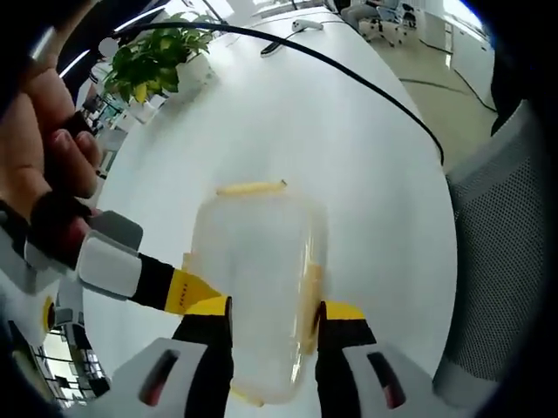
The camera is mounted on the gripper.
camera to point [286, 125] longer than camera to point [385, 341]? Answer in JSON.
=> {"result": true}
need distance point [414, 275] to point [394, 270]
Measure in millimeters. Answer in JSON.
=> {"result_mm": 24}
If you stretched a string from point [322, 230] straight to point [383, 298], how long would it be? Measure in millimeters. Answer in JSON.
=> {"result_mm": 96}
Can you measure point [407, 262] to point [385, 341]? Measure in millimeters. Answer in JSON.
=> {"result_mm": 84}
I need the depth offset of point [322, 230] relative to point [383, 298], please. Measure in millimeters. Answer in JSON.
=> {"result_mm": 44}
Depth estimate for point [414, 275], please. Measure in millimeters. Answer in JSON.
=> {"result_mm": 138}
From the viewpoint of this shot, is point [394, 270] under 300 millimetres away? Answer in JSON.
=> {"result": true}
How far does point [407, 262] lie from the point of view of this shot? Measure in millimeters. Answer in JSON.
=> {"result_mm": 145}
